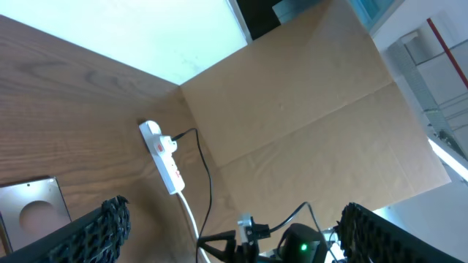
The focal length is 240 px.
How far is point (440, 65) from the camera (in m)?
2.455
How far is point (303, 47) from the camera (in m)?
0.931
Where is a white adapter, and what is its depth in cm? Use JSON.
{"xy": [161, 145], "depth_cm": 60.9}
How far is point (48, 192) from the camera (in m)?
0.336
